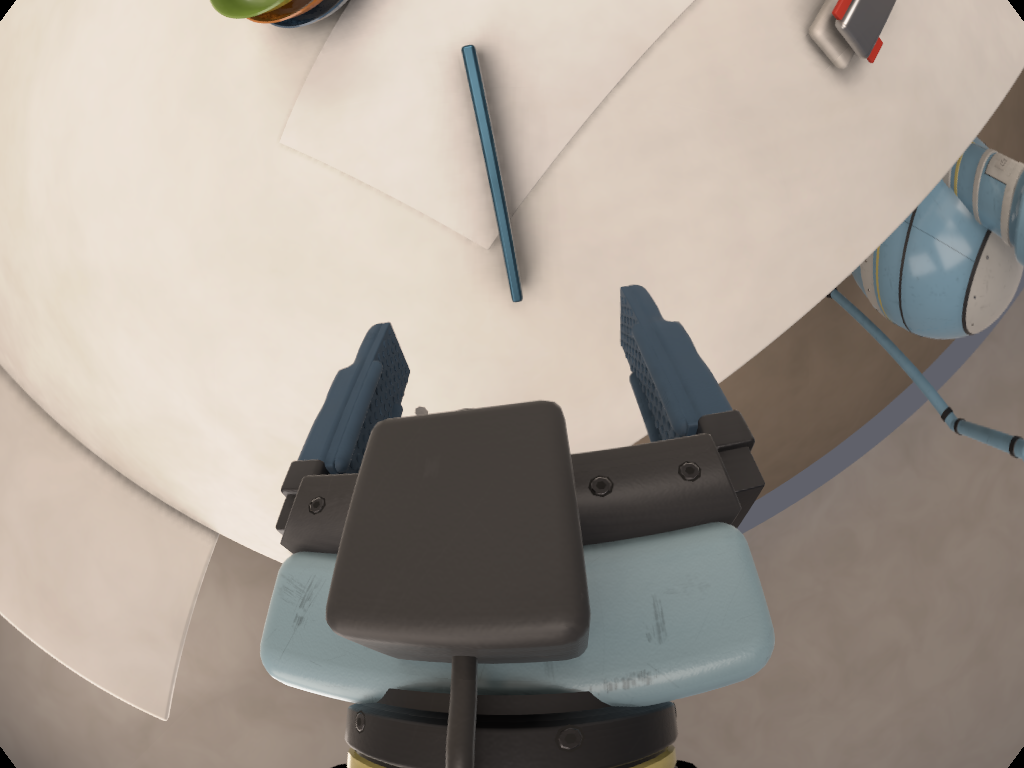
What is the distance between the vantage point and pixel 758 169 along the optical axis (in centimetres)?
25.9

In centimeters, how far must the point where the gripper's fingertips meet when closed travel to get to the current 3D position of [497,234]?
18.8

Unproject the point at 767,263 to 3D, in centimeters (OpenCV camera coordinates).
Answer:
(27.0, -12.7, 32.3)

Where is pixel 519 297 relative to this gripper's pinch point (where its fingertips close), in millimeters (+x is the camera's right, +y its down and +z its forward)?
(8, -53, 168)

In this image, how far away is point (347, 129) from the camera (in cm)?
24.0

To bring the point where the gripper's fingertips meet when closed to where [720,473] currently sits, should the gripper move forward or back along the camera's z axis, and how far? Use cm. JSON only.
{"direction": "back", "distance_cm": 9.3}

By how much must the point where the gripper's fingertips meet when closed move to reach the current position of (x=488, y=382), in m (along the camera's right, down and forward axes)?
(-0.025, 0.021, 0.270)

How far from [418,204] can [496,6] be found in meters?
0.181

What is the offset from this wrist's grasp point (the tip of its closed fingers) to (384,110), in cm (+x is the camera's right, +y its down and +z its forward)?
(-9.9, -19.4, 7.7)

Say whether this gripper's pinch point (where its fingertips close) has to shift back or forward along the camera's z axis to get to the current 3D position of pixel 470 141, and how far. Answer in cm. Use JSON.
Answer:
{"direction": "forward", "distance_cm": 10.0}

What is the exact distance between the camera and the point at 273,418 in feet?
1.525

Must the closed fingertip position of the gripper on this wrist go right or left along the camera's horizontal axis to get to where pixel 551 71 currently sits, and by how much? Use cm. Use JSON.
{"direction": "right", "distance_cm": 3.2}

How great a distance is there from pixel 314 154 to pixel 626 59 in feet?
0.875

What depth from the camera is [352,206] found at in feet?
0.948

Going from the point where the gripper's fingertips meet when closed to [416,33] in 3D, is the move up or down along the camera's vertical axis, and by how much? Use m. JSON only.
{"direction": "up", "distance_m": 0.243}

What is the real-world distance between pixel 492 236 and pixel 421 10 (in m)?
0.209

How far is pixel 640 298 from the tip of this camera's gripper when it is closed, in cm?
5.6

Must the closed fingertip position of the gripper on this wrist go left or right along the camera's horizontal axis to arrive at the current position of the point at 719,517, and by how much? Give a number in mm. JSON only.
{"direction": "right", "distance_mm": 40}

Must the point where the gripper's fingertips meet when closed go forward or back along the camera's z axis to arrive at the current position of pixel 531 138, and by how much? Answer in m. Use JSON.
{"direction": "forward", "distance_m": 0.099}

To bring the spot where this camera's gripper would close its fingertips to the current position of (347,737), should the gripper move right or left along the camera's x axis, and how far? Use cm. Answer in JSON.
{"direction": "left", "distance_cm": 2.6}
